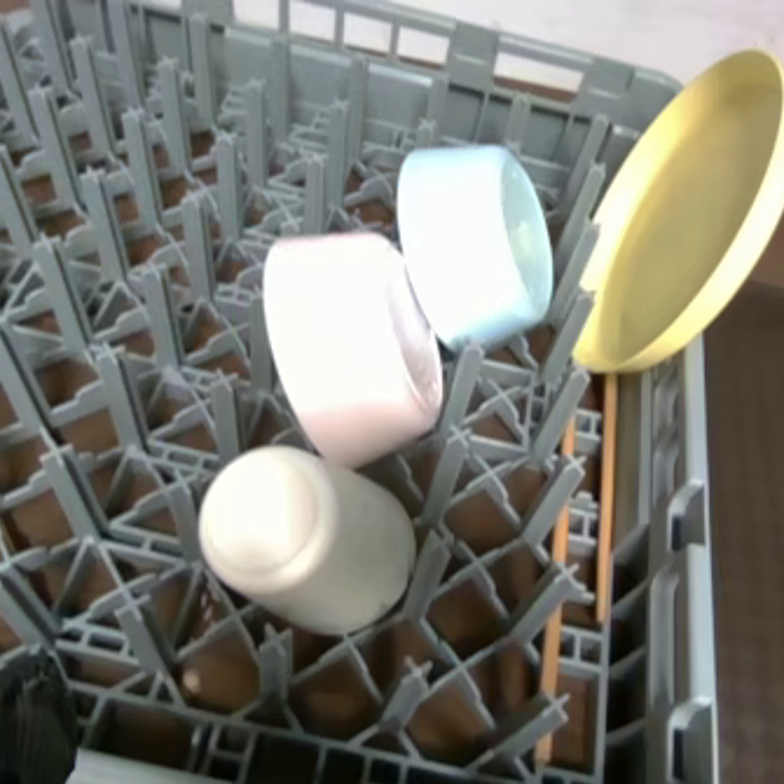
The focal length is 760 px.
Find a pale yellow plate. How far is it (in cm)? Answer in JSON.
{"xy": [696, 195], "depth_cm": 43.1}
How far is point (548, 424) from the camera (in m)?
0.401
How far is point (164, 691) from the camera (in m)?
0.340
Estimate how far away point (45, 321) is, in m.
0.438
